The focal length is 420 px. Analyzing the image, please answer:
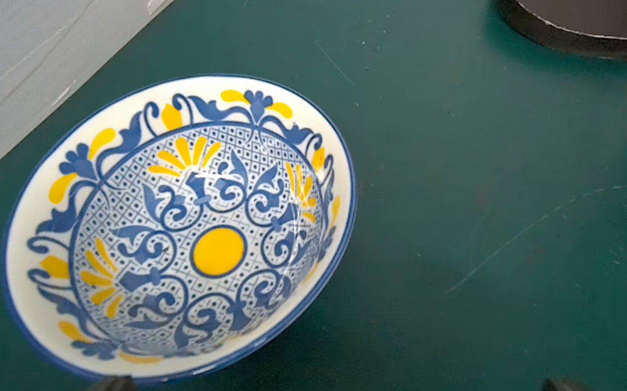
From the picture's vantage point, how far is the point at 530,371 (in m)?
0.16

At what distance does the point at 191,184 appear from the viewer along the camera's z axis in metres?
0.20

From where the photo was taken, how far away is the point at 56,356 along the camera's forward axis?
12.3 cm

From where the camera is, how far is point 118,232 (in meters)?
0.18

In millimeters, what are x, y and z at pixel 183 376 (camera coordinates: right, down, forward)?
(-36, 47, 123)

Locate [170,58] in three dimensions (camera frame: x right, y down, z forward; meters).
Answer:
(-0.096, -0.088, 0.288)

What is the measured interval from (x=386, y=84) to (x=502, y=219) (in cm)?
10.9

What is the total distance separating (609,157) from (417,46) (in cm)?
13.6

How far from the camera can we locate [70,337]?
13.3cm

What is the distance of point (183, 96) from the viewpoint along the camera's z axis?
19.0cm

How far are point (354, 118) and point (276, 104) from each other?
0.07 m

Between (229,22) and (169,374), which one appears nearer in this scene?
(169,374)

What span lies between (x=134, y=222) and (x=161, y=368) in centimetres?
8.3

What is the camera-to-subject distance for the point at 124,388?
0.321 feet

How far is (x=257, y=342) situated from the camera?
0.12 metres

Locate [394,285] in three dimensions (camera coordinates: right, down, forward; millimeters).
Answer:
(36, 36, 187)

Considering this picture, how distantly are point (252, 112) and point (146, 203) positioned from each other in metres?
0.06

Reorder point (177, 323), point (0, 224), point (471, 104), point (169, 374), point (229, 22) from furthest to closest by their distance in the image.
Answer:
1. point (229, 22)
2. point (471, 104)
3. point (0, 224)
4. point (177, 323)
5. point (169, 374)

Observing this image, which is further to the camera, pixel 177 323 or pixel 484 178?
pixel 484 178

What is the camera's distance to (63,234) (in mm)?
163

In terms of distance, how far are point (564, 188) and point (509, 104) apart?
6.3cm

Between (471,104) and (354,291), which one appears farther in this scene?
(471,104)

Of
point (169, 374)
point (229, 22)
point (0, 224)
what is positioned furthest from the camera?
point (229, 22)
